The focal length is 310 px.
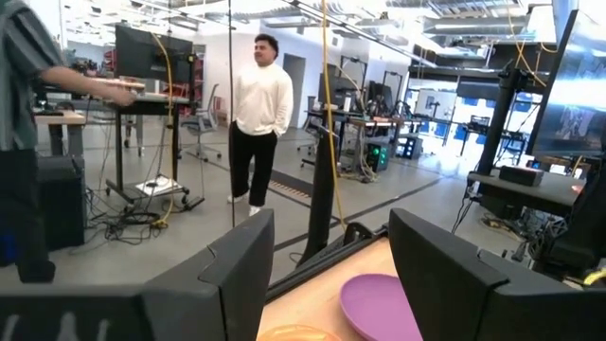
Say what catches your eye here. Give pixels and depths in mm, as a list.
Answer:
- purple plate (380, 303): 559 mm

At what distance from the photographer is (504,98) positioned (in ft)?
3.536

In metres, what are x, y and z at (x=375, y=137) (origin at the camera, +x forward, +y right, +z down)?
(5.026, 1.144, -0.586)

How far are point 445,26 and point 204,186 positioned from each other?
4351 millimetres

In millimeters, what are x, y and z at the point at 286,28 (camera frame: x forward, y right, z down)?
(5564, -349, -2636)

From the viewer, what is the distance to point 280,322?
493 mm

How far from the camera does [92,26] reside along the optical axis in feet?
14.179

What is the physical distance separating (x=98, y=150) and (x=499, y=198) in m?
4.195

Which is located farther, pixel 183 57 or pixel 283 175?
pixel 283 175

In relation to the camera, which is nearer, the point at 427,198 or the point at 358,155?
the point at 427,198

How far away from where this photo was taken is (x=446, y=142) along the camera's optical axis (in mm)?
5030

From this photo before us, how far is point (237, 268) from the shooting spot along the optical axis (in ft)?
0.211

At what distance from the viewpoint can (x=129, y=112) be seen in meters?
2.568

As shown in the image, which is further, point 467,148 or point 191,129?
point 467,148

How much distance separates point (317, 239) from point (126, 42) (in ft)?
7.077

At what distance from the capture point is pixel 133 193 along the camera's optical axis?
277.8 centimetres

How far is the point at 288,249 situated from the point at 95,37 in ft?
14.209

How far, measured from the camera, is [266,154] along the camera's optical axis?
8.343 ft
